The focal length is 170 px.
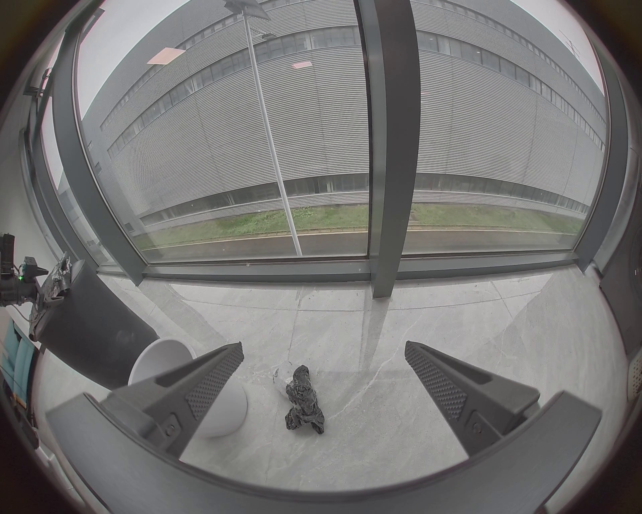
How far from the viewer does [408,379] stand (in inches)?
14.69

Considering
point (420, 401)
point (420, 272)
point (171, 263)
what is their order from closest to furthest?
1. point (420, 401)
2. point (420, 272)
3. point (171, 263)

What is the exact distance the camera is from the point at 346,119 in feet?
1.194

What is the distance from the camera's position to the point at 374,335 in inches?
18.99

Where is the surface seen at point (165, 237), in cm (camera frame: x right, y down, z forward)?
(-78.6, -10.2, 68.9)

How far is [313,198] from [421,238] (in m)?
0.405

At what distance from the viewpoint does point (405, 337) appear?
461 mm

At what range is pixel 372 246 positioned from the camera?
1.798ft

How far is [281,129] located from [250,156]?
0.121 m

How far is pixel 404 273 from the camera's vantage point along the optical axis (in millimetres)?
584

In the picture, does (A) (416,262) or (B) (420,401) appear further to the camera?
(A) (416,262)

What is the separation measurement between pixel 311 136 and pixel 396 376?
674 millimetres

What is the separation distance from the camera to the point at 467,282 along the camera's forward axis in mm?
543

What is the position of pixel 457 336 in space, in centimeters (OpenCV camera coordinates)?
(42.3, 24.3, 42.2)

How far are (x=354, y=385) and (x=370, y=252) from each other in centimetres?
41.3

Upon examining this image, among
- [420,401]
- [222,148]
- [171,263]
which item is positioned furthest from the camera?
[171,263]

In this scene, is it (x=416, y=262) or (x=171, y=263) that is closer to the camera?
(x=416, y=262)

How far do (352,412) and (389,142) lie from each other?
1.991 feet

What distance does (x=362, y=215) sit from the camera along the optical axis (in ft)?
1.779

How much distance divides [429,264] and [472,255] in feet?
0.742

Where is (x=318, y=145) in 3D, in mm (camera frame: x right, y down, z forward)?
(-7, -301, 414)

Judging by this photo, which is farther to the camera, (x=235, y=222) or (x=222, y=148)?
(x=235, y=222)

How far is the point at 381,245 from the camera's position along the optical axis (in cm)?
42.9
